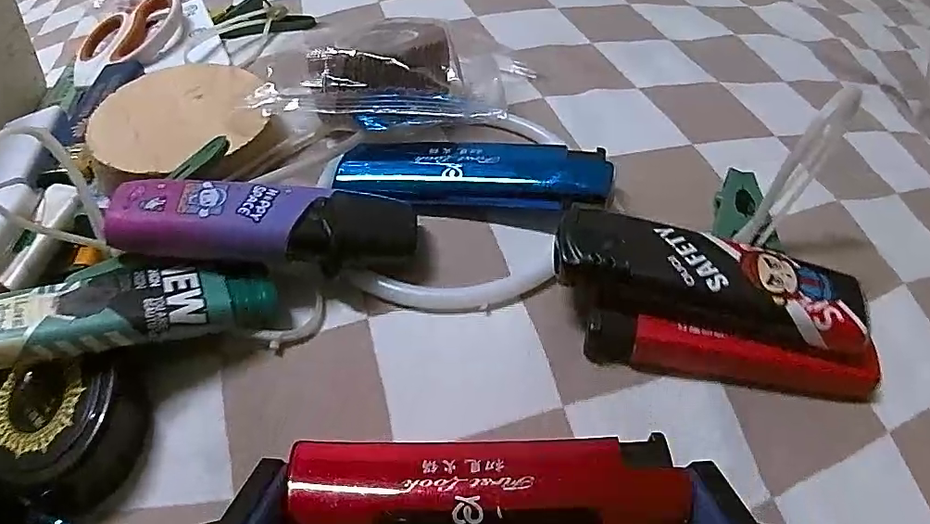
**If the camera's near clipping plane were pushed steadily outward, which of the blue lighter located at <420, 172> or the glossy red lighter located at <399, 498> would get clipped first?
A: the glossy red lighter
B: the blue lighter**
A

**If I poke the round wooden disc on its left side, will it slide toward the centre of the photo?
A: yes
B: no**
A

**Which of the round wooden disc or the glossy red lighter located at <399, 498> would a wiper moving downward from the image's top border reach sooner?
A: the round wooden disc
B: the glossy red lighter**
A

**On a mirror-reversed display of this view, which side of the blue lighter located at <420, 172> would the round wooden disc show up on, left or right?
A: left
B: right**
B

